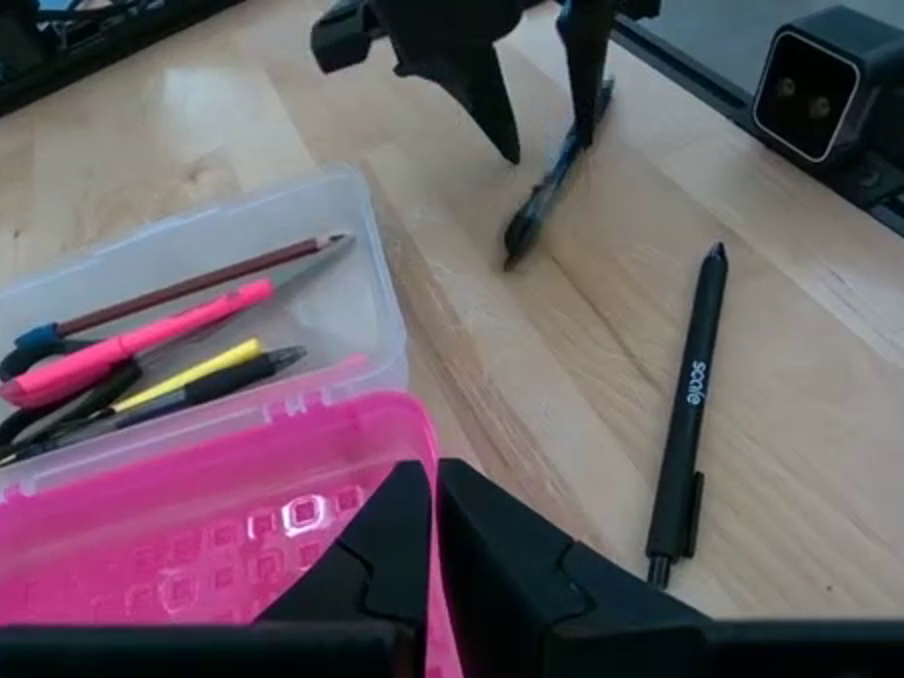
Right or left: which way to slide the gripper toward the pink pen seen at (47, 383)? left
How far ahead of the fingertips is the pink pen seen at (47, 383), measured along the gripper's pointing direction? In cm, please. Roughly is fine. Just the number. 19
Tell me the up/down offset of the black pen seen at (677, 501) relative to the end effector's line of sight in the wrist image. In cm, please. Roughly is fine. 6 down
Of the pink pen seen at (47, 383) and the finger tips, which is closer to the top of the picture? the pink pen seen at (47, 383)
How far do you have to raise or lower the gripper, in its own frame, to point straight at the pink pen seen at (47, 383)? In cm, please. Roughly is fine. 6 down
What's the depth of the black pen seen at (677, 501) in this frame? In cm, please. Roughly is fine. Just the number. 21
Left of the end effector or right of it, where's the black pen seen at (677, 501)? right
